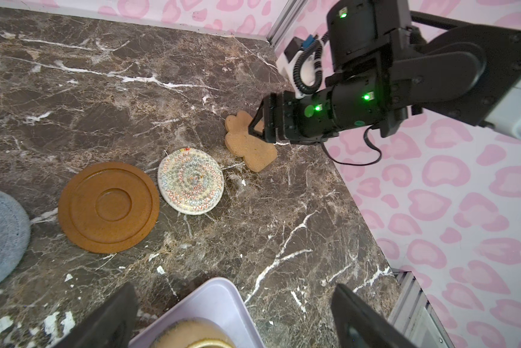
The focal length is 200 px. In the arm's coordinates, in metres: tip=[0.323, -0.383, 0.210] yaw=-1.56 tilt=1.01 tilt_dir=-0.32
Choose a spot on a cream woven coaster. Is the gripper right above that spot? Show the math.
Cream woven coaster: pixel (191, 181)
Going straight down, the gripper lands at: (157, 291)
Offset right in the picture ≈ 0.027 m
Offset up in the picture ≈ 0.143 m
Picture right, in the arm's axes = (cos(yaw), sin(yaw)) = (cos(-1.56), sin(-1.56)) = (0.011, -1.000)
Picture up, in the arm's axes = (-sin(yaw), cos(yaw)) = (1.000, 0.011)
Move = offset right × picture right + offset up × picture up = 0.027 × (0.011, -1.000) + 0.143 × (1.000, 0.011) = (0.143, -0.025) m
Goal = tip + move = (0.323, -0.383) + (0.143, -0.025) = (0.466, -0.408) m
Length of the move = √(0.143² + (-0.025)²) = 0.145 m
Lined up (within 0.02 m)? 0.145 ≥ 0.02, so no
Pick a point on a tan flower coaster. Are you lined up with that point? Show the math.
Tan flower coaster: pixel (248, 143)
Going straight down, the gripper lands at: (157, 291)
Offset right in the picture ≈ 0.133 m
Offset up in the picture ≈ 0.240 m
Picture right, in the arm's axes = (cos(yaw), sin(yaw)) = (cos(-1.56), sin(-1.56)) = (0.011, -1.000)
Picture up, in the arm's axes = (-sin(yaw), cos(yaw)) = (1.000, 0.011)
Move = offset right × picture right + offset up × picture up = 0.133 × (0.011, -1.000) + 0.240 × (1.000, 0.011) = (0.241, -0.130) m
Goal = tip + move = (0.323, -0.383) + (0.241, -0.130) = (0.564, -0.513) m
Length of the move = √(0.241² + (-0.130)²) = 0.274 m
Lined up (within 0.02 m)? 0.274 ≥ 0.02, so no
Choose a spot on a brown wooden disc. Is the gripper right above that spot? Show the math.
Brown wooden disc: pixel (108, 206)
Going straight down, the gripper lands at: (157, 291)
Offset right in the picture ≈ -0.074 m
Offset up in the picture ≈ 0.089 m
Picture right, in the arm's axes = (cos(yaw), sin(yaw)) = (cos(-1.56), sin(-1.56)) = (0.011, -1.000)
Picture up, in the arm's axes = (-sin(yaw), cos(yaw)) = (1.000, 0.011)
Move = offset right × picture right + offset up × picture up = -0.074 × (0.011, -1.000) + 0.089 × (1.000, 0.011) = (0.088, 0.075) m
Goal = tip + move = (0.323, -0.383) + (0.088, 0.075) = (0.411, -0.308) m
Length of the move = √(0.088² + 0.075²) = 0.116 m
Lined up (within 0.02 m)? 0.116 ≥ 0.02, so no
